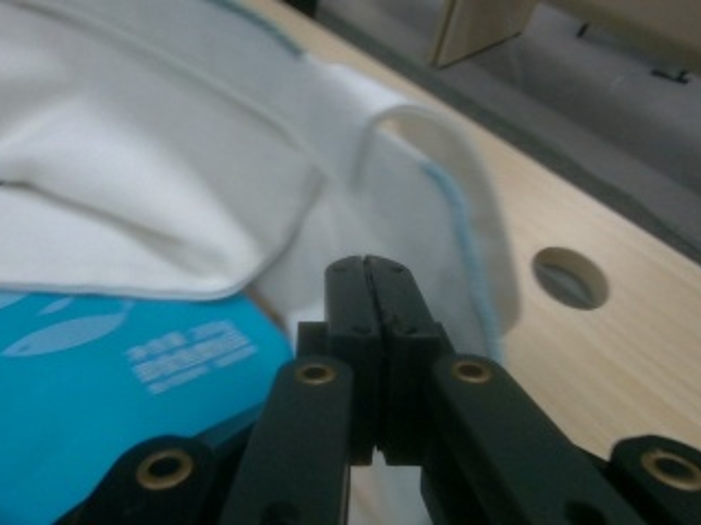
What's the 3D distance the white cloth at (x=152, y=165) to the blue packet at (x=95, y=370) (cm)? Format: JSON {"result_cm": 8.6}
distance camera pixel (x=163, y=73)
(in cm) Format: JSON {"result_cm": 17.8}
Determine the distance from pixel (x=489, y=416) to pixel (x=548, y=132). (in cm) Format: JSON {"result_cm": 185.6}
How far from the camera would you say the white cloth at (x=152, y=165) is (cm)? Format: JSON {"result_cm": 17.7}
